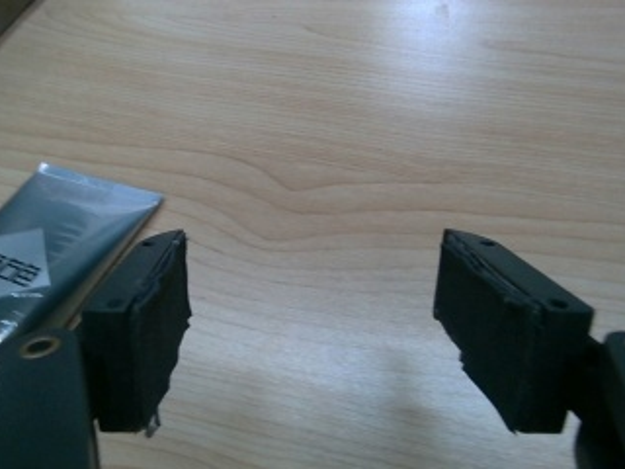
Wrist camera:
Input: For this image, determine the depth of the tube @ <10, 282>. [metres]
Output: approximately 0.132 m
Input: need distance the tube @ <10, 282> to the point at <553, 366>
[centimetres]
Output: approximately 15.1 cm
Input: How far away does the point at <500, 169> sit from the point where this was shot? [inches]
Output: approximately 7.0 in
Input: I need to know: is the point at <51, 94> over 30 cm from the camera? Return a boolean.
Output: false
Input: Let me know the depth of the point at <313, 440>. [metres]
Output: approximately 0.127 m
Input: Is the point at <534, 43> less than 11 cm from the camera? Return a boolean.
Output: false
